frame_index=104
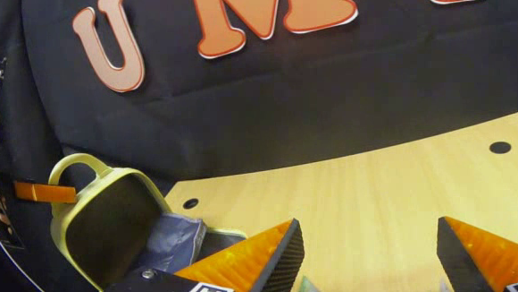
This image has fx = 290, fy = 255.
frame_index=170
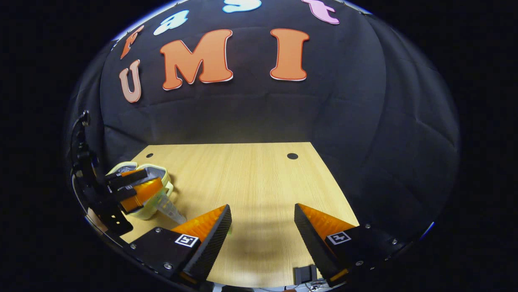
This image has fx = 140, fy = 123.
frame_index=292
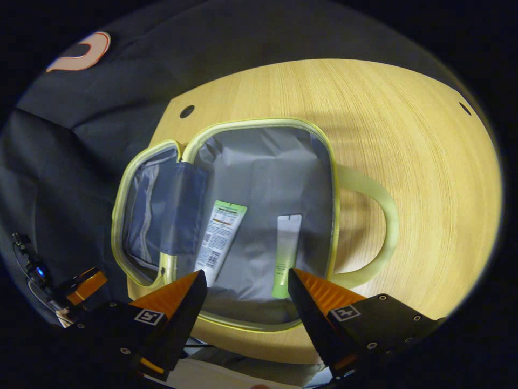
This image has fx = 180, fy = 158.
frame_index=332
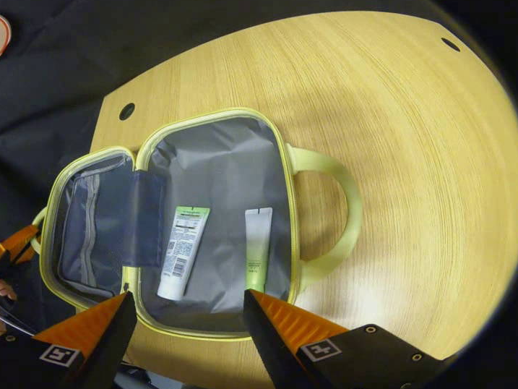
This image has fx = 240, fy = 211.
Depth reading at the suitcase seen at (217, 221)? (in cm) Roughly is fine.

31

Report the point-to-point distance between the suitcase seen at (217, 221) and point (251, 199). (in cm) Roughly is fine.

6

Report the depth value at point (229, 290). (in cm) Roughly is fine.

27

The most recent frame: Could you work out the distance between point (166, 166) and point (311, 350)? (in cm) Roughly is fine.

35

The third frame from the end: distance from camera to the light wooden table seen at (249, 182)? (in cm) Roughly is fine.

49

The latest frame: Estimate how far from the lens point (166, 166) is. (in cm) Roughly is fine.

35

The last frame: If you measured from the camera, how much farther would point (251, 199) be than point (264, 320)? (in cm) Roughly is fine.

20

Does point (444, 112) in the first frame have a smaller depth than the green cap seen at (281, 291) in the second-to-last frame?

No.

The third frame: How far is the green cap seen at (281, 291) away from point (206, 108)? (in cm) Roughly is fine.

46

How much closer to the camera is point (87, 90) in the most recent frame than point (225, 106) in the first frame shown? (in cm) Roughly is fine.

27

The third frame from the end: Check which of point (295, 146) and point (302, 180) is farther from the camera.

point (295, 146)

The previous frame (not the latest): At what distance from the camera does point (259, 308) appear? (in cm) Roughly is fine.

19

